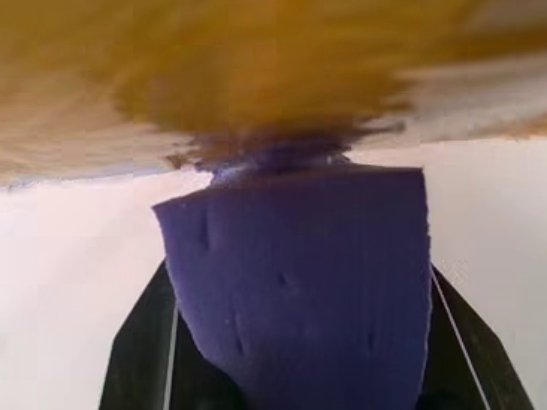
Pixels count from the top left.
What depth would a depth sensor at the camera report for point (389, 42)? -> 2.2 in
Give me the range from the camera to point (329, 229). -> 2.4 in
How much is the distance from point (189, 365) to point (429, 343)? -> 1.1 in
need distance point (329, 229) to point (328, 361) -> 0.5 in
Could you estimate how far point (328, 361) is from the camera? -> 2.5 in
Let me know the depth of point (189, 365). -> 2.5 in
What's the depth of point (429, 343) in this frame? -> 2.7 in
